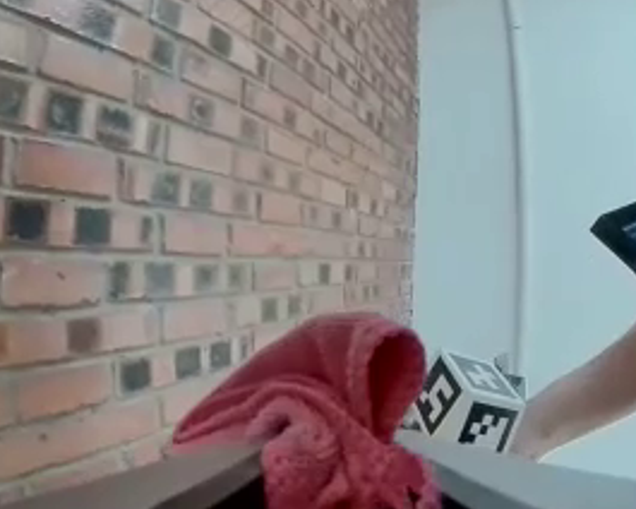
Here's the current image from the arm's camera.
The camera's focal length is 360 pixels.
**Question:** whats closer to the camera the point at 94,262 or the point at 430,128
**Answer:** the point at 94,262

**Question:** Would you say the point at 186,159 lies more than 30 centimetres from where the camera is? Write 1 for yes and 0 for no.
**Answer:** 1

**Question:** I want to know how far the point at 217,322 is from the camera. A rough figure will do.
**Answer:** roughly 57 centimetres

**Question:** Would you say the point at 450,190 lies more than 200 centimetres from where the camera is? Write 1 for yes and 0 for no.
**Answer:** 0

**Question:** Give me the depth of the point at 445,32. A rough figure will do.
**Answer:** roughly 124 centimetres

